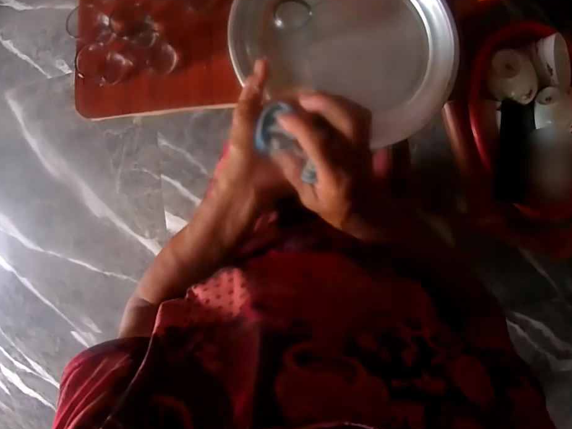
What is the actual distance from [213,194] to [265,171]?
55 mm

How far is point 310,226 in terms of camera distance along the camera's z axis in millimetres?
425

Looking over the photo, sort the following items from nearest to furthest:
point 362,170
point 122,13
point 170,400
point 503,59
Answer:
point 170,400
point 362,170
point 122,13
point 503,59

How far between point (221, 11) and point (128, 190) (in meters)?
0.650

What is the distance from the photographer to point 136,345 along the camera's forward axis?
0.917 feet

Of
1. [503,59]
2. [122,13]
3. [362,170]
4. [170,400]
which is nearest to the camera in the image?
[170,400]

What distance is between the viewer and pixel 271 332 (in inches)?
10.12

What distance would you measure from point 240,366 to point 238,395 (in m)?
0.026

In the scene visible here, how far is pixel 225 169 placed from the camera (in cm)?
34.8

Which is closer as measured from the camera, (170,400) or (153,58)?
(170,400)

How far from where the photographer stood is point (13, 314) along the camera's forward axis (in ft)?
3.466

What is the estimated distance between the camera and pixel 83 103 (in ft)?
1.618

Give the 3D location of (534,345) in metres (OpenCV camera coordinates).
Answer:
(0.897, 0.460, 1.085)

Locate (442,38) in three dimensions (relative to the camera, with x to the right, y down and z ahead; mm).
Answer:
(225, -245, 463)

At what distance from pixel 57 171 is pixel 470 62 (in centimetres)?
108.8

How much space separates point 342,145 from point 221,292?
15.9 cm

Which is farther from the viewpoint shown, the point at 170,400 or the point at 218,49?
the point at 218,49

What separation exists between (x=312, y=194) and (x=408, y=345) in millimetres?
152

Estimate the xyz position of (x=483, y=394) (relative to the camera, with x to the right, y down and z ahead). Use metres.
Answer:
(0.150, 0.132, 0.233)

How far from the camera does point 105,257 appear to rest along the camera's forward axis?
3.330 feet

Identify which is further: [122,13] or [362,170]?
[122,13]

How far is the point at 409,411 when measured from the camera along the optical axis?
0.666 ft

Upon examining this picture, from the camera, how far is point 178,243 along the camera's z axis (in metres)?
0.370
